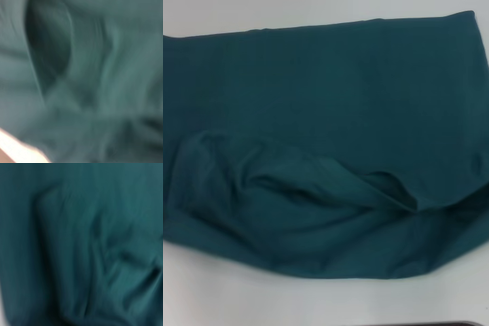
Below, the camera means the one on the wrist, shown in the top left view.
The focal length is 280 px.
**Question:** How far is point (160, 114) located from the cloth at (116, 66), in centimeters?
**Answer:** That's roughly 6.0 centimeters.

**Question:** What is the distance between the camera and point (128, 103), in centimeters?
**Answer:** Close to 25.3 centimeters.

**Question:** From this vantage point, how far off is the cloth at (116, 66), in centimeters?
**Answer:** Looks like 26.6 centimeters.

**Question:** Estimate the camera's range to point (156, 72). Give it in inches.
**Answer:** About 9.4 inches.

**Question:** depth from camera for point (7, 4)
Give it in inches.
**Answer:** Depth: 14.0 inches.

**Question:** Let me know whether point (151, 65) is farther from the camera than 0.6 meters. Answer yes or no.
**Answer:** no

